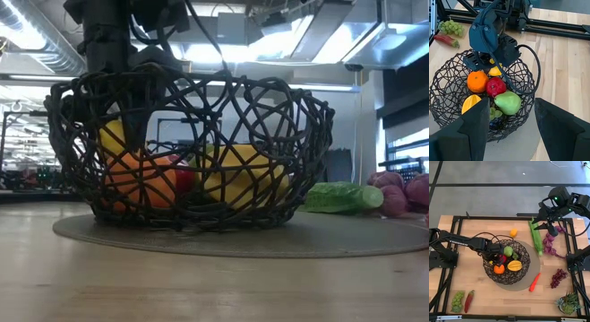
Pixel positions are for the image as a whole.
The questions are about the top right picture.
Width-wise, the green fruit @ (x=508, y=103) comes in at 7 cm.
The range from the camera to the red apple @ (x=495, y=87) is 47 cm.
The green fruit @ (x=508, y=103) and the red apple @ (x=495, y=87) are 7 cm apart.
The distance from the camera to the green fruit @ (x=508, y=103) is 43 cm.
